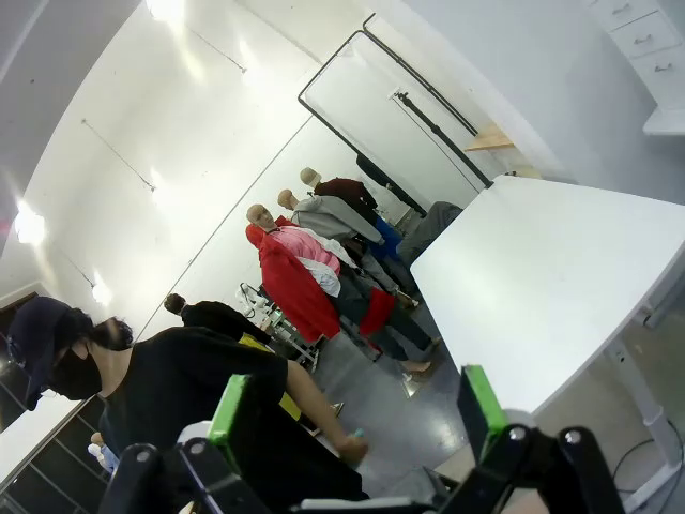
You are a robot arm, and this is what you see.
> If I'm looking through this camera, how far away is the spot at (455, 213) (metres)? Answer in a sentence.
Along the camera's viewing axis, the spot at (455, 213) is 2.32 m out.
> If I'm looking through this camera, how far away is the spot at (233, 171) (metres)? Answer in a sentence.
Along the camera's viewing axis, the spot at (233, 171) is 5.39 m out.
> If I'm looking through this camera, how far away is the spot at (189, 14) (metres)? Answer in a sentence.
Along the camera's viewing axis, the spot at (189, 14) is 4.01 m out.
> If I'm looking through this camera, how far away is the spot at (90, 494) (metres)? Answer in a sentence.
Along the camera's viewing axis, the spot at (90, 494) is 5.61 m out.
